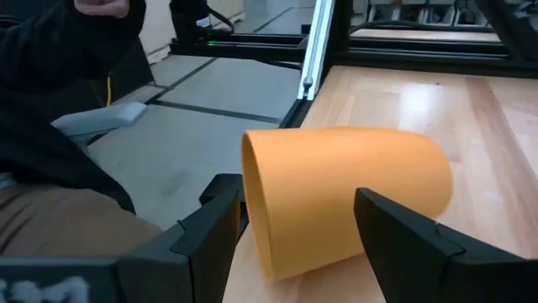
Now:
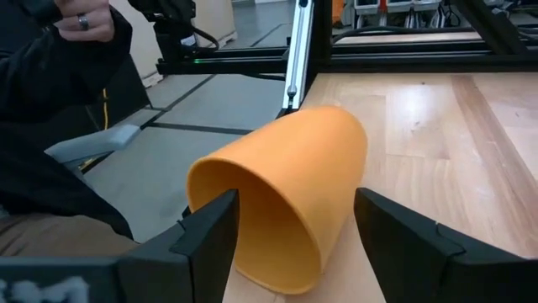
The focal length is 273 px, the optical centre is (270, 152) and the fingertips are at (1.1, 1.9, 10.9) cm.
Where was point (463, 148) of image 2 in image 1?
[475, 152]
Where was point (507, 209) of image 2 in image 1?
[514, 215]
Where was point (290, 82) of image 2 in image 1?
[307, 72]
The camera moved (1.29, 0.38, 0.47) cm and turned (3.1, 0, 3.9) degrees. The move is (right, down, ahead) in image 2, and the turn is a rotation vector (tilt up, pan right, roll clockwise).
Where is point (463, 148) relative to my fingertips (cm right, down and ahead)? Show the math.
In image 1: (475, 152)
Lens distortion: small, but the parallax is too slight for a reliable depth
Depth ≈ 21.4 cm
Right of the camera ≈ 15.3 cm
Down from the camera ≈ -0.3 cm
From the fingertips = (right, down, depth) − fingertips = (15.3, -0.3, 21.4) − (1.1, 1.9, 10.9) = (14.2, -2.2, 10.5) cm
Between the fingers? no
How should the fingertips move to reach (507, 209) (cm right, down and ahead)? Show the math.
In image 1: (514, 215)
Lens distortion: small, but the parallax is too slight for a reliable depth
Depth ≈ 16.3 cm
Right of the camera ≈ 14.3 cm
Down from the camera ≈ 3.5 cm
From the fingertips = (right, down, depth) − fingertips = (14.3, 3.5, 16.3) − (1.1, 1.9, 10.9) = (13.2, 1.6, 5.4) cm
Between the fingers? no
